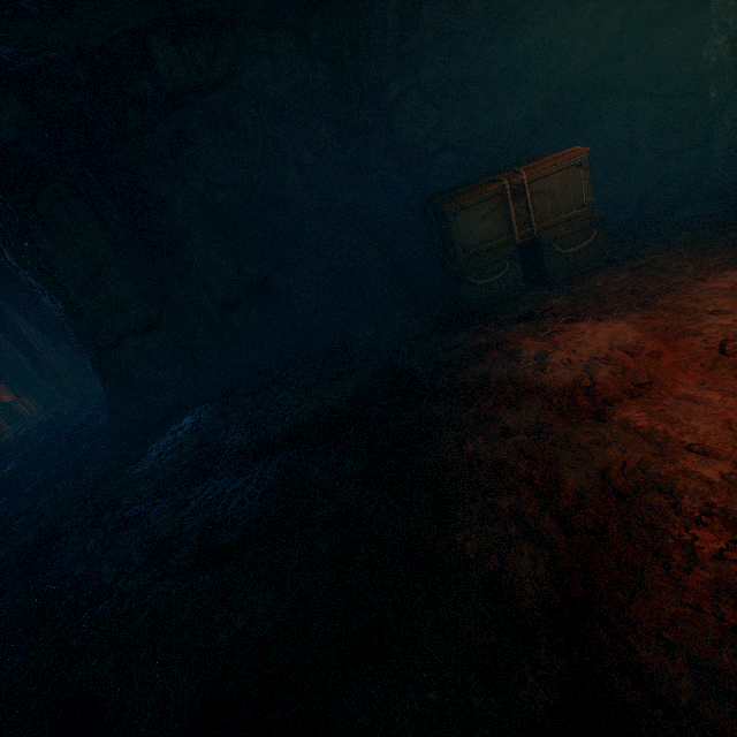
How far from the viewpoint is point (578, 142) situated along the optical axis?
25.6ft

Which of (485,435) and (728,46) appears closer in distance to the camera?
(485,435)

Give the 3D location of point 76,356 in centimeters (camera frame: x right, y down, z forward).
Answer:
(-826, -34, 1043)

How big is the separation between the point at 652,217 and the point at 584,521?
6631 mm

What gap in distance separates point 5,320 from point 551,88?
13.7 m

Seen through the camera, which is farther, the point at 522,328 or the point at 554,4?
the point at 554,4

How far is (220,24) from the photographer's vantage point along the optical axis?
5.41 m

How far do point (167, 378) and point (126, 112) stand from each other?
161 inches

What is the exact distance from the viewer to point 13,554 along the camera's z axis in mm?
4648

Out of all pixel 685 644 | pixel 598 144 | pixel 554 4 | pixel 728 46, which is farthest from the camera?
pixel 598 144

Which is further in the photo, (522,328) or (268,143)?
(268,143)

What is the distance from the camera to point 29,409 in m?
11.4

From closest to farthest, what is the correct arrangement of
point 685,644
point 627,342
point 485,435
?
point 685,644
point 485,435
point 627,342

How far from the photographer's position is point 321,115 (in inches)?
301

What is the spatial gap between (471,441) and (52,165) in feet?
22.2

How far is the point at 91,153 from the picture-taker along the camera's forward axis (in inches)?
225

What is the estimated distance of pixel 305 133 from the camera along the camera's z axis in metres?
7.83

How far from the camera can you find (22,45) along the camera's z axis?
427cm

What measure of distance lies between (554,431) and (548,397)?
51 centimetres

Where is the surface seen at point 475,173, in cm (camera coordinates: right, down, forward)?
(251, -460, 869)

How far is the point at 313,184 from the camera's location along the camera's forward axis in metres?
8.50

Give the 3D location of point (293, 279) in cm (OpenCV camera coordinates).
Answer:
(-165, -195, 804)

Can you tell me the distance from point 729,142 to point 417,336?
6466mm
